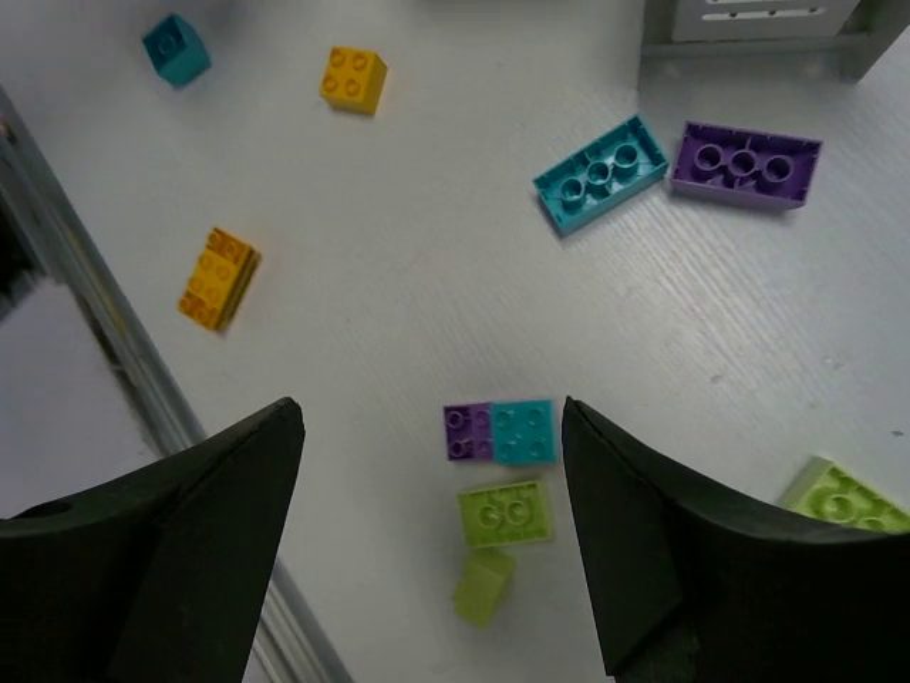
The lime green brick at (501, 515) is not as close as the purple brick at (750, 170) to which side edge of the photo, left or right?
right
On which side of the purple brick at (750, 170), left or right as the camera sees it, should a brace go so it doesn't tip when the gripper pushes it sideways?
right
